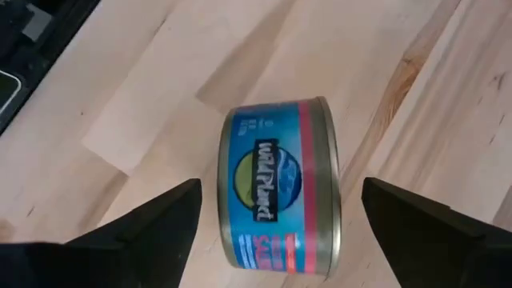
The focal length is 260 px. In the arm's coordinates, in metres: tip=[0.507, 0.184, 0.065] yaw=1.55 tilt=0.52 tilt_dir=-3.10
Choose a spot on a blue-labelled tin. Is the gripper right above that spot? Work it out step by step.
Blue-labelled tin: pixel (275, 188)
Going straight down, the gripper lands at: (286, 188)
Offset right in the picture ≈ -0.005 m
Offset up in the picture ≈ 0.001 m
Picture right, in the arm's axes = (cos(yaw), sin(yaw)) = (cos(1.55), sin(1.55)) = (0.021, 1.000)
Picture up, in the arm's axes = (-sin(yaw), cos(yaw)) = (-1.000, 0.021)
Move = offset right · picture right + offset up · picture up = -0.005 · (0.021, 1.000) + 0.001 · (-1.000, 0.021) = (-0.001, -0.005) m
New position = tip + move = (0.507, 0.184) + (-0.001, -0.005) = (0.506, 0.179) m
Length of the move = √((-0.001)² + (-0.005)²) = 0.005 m
Lined up (within 0.02 m)? 0.005 < 0.02, so yes
